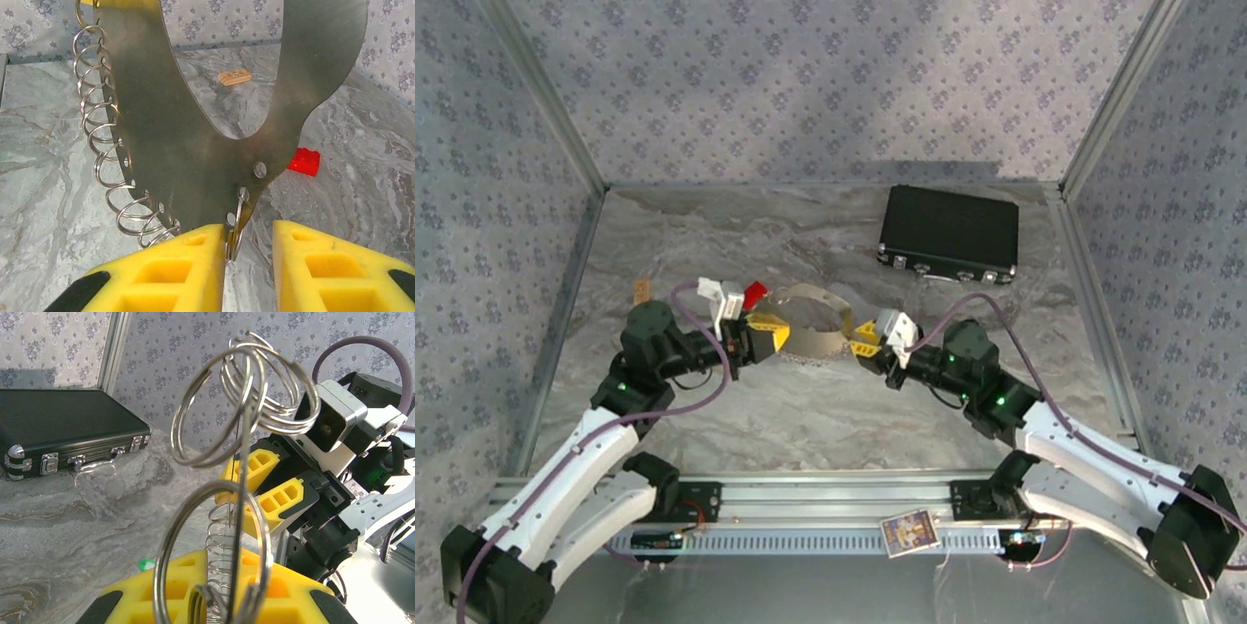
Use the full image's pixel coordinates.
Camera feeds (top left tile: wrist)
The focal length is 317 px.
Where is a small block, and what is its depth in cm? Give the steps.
Location: (303, 161)
Edge pixels: (302, 172), (308, 150)
Size in the image = √((308 − 302)² + (172 − 150)²) = 23 px
Actual size ≈ 3.4 cm
Depth = focal length × actual size ÷ size in the image = 317 × 3.4 ÷ 23 = 46.9 cm
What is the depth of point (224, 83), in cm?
62.2
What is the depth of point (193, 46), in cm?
77.7
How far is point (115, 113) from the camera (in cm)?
14.6
